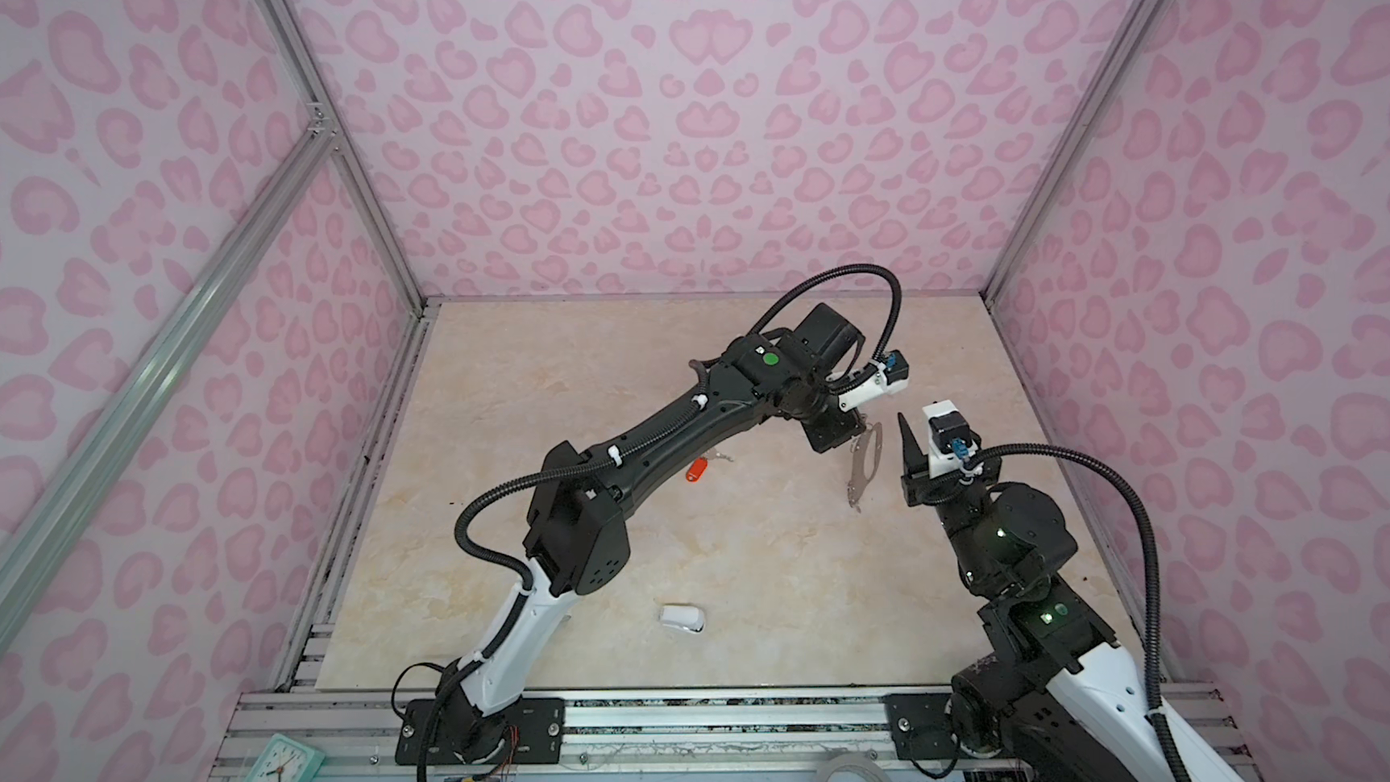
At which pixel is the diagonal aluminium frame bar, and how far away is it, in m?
(298, 167), 0.855 m
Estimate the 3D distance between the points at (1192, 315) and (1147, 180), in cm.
20.8
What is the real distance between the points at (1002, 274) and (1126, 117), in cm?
35.4
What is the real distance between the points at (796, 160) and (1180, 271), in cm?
56.8
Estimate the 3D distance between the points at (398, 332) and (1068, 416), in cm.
126.4
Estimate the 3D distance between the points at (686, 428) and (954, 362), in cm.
76.6
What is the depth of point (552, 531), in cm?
56.2
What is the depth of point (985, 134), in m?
0.987
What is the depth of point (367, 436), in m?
1.084
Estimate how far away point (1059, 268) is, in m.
1.059
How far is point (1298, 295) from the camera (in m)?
0.670
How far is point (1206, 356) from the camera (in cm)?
79.2
